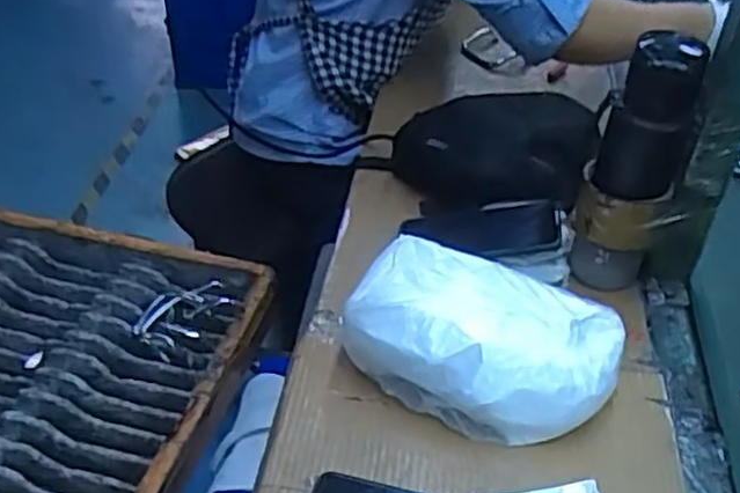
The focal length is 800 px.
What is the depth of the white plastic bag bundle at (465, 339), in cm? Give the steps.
Opposite edges: (348, 299), (610, 398)
Actual size ≈ 23.1 cm
Size in the image = √((610 − 348)² + (398 − 299)²) = 280 px
Distance from the camera = focal length × actual size / size in the image = 800 × 23.1 / 280 = 66.0 cm
